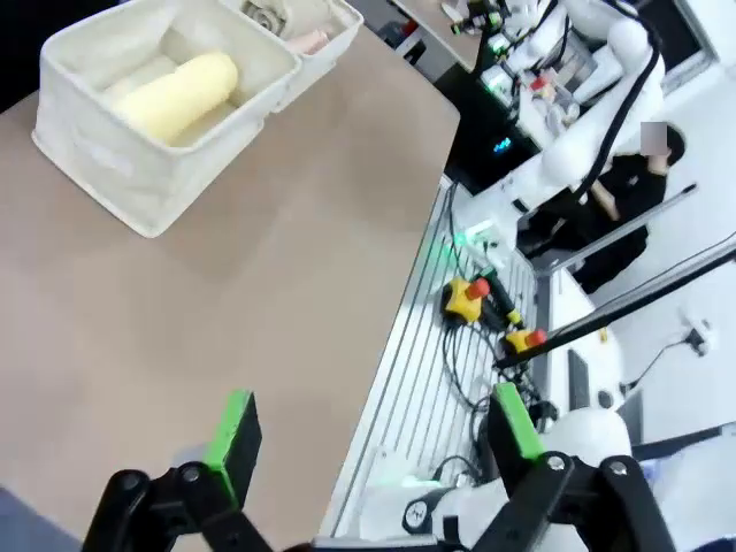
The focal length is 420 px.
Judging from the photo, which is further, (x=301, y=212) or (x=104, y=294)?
(x=301, y=212)

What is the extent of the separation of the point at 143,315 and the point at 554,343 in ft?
2.38

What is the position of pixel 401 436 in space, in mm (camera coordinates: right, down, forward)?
(62, 271, 702)

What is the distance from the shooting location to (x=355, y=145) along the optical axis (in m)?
0.71

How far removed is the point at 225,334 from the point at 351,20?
64.1cm

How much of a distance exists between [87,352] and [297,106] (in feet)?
1.69

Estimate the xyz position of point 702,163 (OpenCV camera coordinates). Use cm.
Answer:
(266.1, -94.2, 245.1)

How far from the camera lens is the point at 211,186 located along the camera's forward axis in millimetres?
492

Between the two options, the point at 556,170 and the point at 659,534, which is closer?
the point at 659,534

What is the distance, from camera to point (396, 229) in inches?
26.98

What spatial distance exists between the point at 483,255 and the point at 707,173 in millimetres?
2788

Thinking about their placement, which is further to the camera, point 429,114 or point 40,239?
point 429,114

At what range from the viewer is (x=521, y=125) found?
182.6 cm

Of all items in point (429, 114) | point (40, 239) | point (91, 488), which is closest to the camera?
point (91, 488)

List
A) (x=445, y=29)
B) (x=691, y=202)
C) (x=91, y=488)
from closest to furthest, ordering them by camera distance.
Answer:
(x=91, y=488) < (x=445, y=29) < (x=691, y=202)

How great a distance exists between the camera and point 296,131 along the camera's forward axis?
0.63 meters

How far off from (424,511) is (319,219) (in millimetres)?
432

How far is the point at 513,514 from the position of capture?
0.251 feet

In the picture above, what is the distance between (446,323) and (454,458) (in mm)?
296

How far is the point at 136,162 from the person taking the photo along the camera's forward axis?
337mm

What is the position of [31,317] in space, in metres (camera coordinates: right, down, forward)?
(-0.314, 0.033, 0.300)

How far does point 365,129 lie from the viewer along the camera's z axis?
753 millimetres

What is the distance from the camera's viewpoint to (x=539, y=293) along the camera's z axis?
1.26 m
